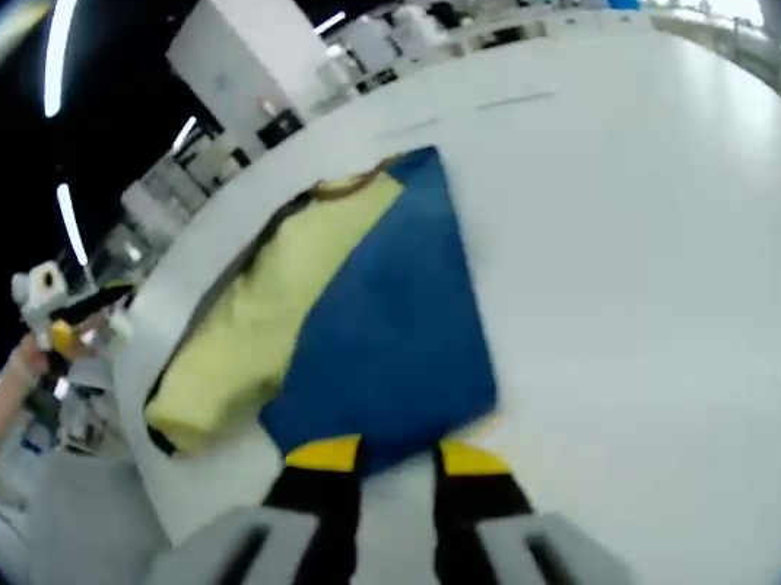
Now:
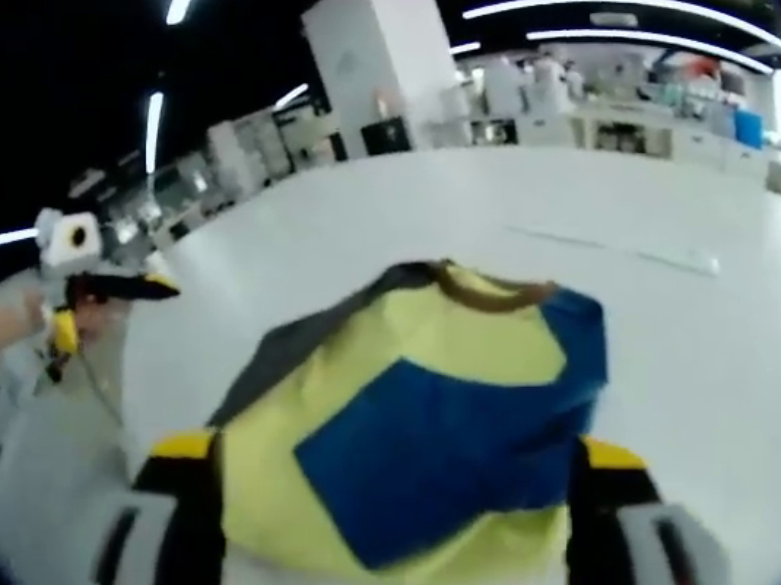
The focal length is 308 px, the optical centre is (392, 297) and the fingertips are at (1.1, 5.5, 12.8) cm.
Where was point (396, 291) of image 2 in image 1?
[286, 219]
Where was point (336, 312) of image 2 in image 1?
[246, 253]
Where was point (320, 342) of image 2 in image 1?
[236, 272]
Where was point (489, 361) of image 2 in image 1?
[356, 221]
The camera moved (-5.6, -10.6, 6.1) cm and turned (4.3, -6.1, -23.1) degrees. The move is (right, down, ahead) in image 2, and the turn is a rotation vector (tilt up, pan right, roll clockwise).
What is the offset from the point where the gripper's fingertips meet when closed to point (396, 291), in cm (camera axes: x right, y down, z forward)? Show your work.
Match in image 1: (286, 219)
Lens distortion: too large to triangulate
Estimated depth ~ 34.7 cm
Right of the camera = (x - centre x) * depth / focal length = (396 - 392) * 34.7 / 308 = 0.5 cm
Down from the camera = (y - centre y) * depth / focal length = (291 - 297) * 34.7 / 308 = -0.7 cm
From the fingertips = (right, down, depth) - fingertips = (0.5, -0.7, 34.7) - (1.1, 5.5, 12.8) = (-0.6, -6.2, 21.9) cm
Between the fingers? no
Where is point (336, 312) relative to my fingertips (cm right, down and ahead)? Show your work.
Match in image 1: (246, 253)
Lens distortion: too large to triangulate
Estimated depth ~ 31.8 cm
Right of the camera = (x - centre x) * depth / focal length = (336 - 392) * 31.8 / 308 = -5.8 cm
Down from the camera = (y - centre y) * depth / focal length = (312 - 297) * 31.8 / 308 = 1.5 cm
From the fingertips = (right, down, depth) - fingertips = (-5.8, 1.5, 31.8) - (1.1, 5.5, 12.8) = (-6.9, -4.0, 19.0) cm
Between the fingers? no
